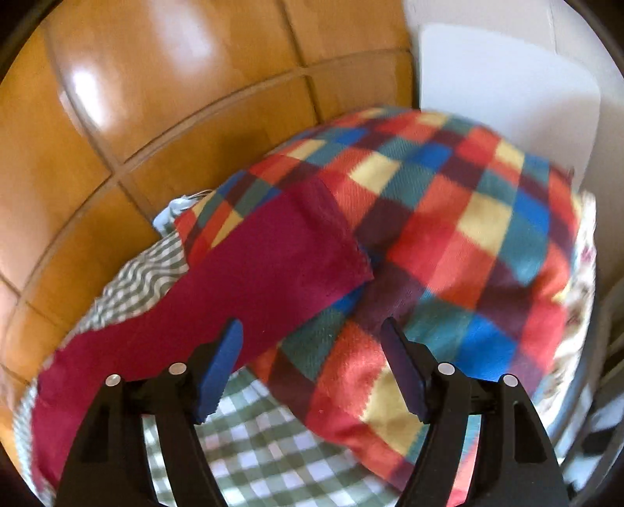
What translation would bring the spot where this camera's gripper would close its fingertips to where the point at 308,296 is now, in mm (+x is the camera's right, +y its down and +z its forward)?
(-3, -16, 22)

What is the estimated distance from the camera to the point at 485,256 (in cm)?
11.5

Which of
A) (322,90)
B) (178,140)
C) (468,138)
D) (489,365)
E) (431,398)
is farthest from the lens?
(322,90)

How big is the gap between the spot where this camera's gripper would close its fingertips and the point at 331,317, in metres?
0.015

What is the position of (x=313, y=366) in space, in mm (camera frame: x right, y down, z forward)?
(2, 61, 132)

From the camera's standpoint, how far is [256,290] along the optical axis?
17.0cm

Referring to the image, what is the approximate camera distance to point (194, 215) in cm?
27.3

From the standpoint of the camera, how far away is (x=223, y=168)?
1.323 feet

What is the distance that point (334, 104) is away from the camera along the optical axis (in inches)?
17.30

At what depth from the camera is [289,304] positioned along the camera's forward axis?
0.510 ft

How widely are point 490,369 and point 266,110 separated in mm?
482

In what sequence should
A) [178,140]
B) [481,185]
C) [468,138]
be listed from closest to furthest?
[481,185]
[468,138]
[178,140]

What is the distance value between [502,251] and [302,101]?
452 mm

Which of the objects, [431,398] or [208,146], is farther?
[208,146]

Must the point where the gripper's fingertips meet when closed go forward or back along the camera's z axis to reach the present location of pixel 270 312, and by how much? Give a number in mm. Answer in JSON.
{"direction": "forward", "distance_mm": 30}

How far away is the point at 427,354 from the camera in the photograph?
7.8 cm

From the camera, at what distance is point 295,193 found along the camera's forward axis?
0.193m

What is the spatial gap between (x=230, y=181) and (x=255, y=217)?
108 millimetres

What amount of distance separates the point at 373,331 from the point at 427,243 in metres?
0.062

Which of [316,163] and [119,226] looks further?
[119,226]

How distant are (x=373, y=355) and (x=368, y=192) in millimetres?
119

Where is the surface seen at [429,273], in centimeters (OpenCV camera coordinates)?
(6.8, 0.6, 12.5)

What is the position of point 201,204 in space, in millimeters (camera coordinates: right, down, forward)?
(-140, -76, 277)

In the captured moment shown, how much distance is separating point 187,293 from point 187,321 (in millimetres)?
27

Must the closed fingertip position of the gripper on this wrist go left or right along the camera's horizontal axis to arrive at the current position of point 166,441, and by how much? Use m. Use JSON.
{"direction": "left", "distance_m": 0.038}

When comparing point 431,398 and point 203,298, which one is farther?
point 203,298

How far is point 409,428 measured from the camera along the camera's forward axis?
9.3cm
